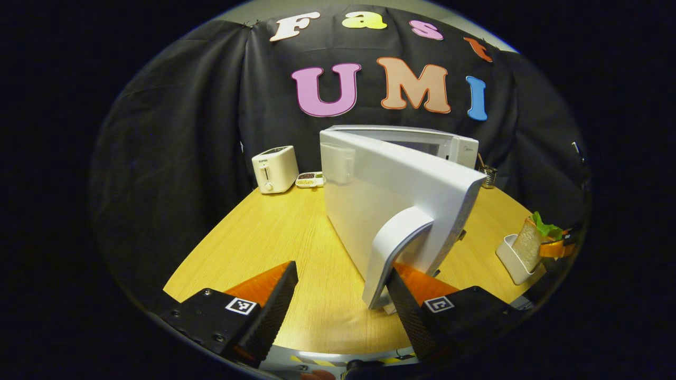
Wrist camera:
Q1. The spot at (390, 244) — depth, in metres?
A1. 0.096 metres

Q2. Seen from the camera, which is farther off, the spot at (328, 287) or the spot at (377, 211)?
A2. the spot at (328, 287)

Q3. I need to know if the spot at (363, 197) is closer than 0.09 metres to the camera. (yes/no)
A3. no

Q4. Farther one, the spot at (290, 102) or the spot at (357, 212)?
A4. the spot at (290, 102)

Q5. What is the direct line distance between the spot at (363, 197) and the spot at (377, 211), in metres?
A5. 0.034 metres

